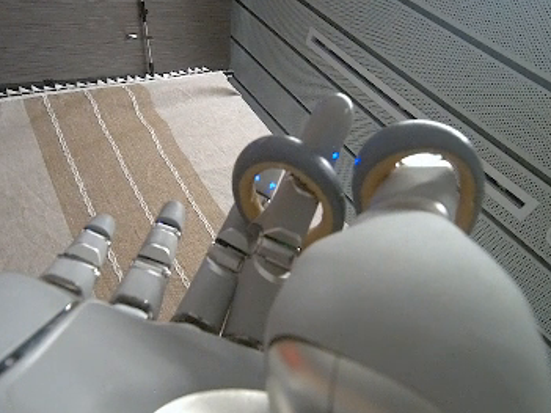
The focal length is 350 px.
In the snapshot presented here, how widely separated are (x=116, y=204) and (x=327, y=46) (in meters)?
1.37

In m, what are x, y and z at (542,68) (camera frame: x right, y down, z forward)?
(0.788, -0.374, 1.177)

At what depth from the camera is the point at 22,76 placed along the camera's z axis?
1641mm

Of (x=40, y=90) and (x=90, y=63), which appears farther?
(x=90, y=63)

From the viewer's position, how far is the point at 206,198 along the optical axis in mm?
844

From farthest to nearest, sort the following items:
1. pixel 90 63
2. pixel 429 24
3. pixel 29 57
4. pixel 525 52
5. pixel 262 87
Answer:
pixel 262 87
pixel 90 63
pixel 29 57
pixel 429 24
pixel 525 52

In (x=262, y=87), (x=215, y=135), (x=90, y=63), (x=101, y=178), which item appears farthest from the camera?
(x=262, y=87)

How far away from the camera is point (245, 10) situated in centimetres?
218.2

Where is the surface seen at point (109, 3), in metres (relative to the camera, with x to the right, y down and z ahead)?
(-0.854, -0.944, 1.780)

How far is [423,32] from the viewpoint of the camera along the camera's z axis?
142.1cm

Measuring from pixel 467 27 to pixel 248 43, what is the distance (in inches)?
50.57

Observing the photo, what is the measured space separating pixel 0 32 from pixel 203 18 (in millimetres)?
1056

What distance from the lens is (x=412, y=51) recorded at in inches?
57.75

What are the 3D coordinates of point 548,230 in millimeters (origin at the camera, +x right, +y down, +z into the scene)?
(891, 80, 1254)

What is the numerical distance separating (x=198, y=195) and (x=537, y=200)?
1130 millimetres

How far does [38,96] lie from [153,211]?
0.48 meters

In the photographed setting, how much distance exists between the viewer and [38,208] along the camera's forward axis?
0.70 meters

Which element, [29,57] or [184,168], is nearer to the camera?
[184,168]

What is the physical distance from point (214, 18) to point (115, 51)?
641 millimetres

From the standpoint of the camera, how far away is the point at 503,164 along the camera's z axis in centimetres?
131.7

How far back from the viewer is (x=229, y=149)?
3.240 feet

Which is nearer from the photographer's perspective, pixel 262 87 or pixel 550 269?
pixel 550 269

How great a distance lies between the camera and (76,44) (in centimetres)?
174.1
